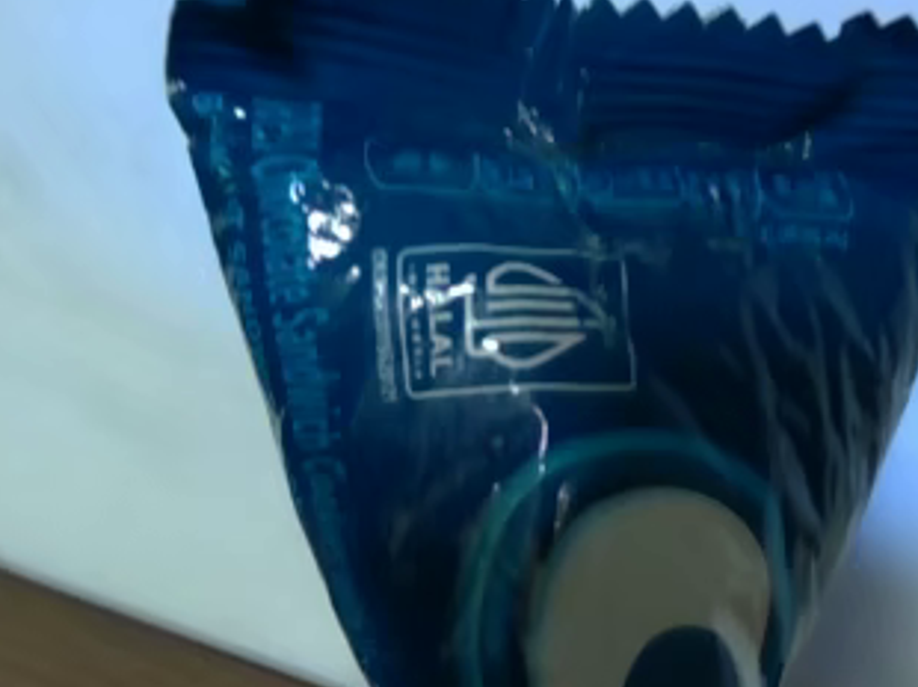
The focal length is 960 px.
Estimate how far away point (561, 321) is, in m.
0.061
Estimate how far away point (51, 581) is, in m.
0.281
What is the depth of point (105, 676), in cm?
26.5
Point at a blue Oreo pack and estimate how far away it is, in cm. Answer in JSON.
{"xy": [587, 217], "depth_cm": 6.3}
